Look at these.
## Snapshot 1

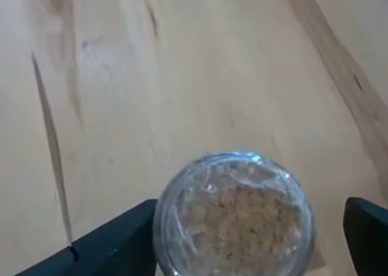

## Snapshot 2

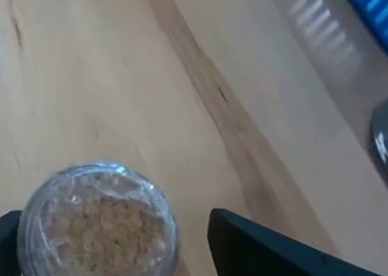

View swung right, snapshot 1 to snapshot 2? Yes.
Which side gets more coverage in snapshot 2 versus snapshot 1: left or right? Right.
